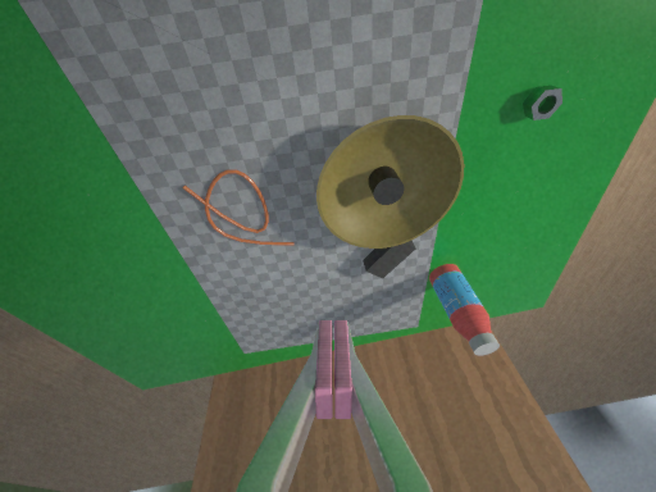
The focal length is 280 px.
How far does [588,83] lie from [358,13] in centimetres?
23.0

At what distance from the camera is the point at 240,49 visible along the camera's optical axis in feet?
0.707

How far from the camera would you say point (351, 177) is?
294mm

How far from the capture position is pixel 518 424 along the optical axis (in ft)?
2.009

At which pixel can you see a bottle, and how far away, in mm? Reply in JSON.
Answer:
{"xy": [464, 308], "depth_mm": 353}

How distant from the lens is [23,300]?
367mm

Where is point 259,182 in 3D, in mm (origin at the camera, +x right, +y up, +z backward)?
(-72, 67, -291)

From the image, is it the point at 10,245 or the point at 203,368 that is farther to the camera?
the point at 203,368

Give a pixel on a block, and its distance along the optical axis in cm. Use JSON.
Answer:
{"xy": [387, 259], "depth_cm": 35.7}

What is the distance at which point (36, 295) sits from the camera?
0.364 meters

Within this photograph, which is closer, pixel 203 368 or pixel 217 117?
pixel 217 117

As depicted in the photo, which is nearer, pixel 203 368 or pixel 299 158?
pixel 299 158

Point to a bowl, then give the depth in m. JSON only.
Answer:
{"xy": [417, 165], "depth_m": 0.293}

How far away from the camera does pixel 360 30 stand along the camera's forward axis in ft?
0.707

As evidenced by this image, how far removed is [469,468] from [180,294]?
0.669m

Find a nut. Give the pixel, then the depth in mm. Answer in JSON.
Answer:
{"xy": [546, 106], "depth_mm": 265}

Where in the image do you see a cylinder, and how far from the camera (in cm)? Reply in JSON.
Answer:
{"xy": [386, 185], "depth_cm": 27.5}

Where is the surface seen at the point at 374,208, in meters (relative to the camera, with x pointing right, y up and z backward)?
(0.055, 0.044, -0.323)

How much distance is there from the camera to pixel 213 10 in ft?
0.654

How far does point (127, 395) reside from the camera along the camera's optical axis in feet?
6.920

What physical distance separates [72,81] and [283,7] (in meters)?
0.176

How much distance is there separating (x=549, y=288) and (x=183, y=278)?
1.931ft
